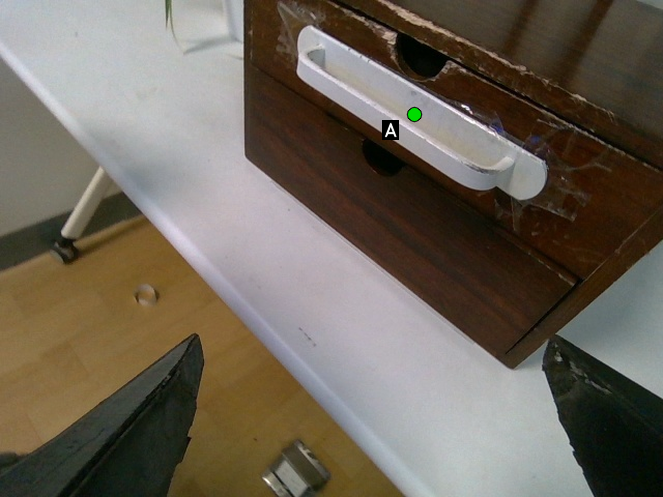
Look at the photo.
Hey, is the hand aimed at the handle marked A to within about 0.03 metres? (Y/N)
N

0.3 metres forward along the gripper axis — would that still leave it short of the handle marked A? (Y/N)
N

